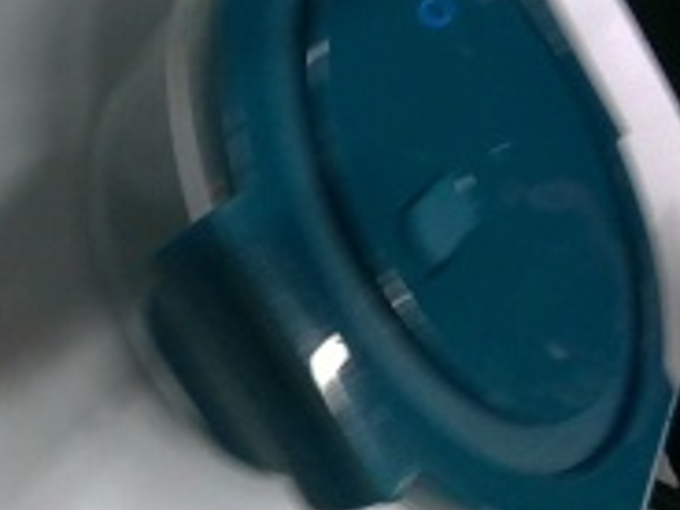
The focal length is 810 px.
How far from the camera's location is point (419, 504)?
0.432 feet

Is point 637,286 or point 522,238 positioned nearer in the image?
point 522,238

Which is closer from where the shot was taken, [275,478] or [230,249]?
[230,249]

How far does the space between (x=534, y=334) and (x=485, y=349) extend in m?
0.018

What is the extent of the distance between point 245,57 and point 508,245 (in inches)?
2.68

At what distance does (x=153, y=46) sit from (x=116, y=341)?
0.256 feet

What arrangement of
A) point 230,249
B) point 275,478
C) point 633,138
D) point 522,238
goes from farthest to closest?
point 633,138
point 275,478
point 522,238
point 230,249

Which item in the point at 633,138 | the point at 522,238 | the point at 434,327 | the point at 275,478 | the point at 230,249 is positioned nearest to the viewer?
the point at 230,249

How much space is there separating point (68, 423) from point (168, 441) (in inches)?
0.95

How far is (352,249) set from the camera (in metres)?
0.128

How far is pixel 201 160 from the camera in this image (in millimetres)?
119

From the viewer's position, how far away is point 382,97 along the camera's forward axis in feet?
0.471

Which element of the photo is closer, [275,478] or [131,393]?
[131,393]

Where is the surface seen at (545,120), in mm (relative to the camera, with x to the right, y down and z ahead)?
(47, -32, 190)

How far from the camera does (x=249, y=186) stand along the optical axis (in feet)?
0.381

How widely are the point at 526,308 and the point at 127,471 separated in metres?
0.087

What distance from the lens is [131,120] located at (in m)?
0.188

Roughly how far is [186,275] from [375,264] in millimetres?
31

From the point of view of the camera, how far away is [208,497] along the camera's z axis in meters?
0.178

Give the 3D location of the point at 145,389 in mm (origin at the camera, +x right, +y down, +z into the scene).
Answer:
(-42, 29, 173)

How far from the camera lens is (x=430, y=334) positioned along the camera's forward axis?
0.442 feet

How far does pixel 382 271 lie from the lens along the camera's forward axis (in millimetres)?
130

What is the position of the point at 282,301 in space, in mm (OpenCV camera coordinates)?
(-8, 6, 115)
